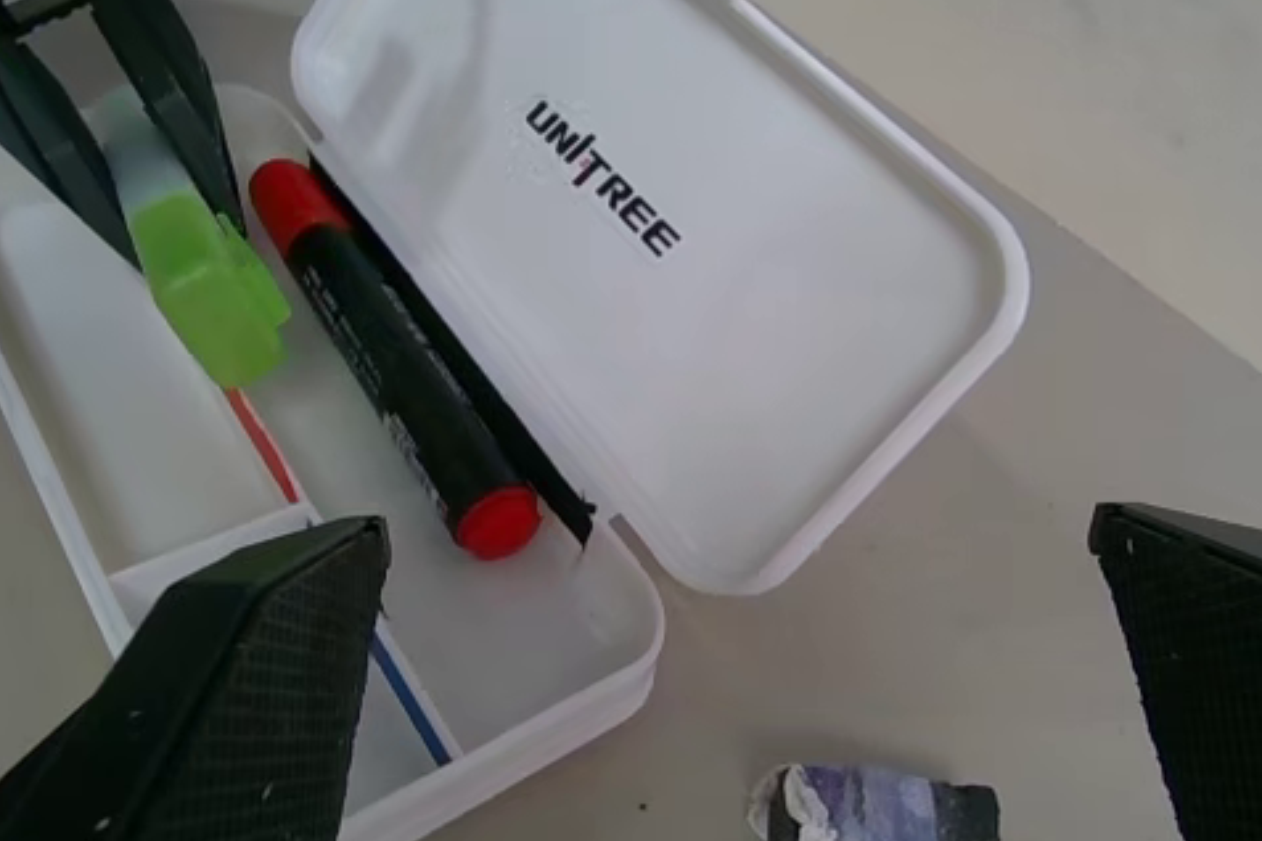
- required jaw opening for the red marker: 1.6 centimetres
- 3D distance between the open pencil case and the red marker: 6.5 centimetres
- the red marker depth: 21.0 centimetres
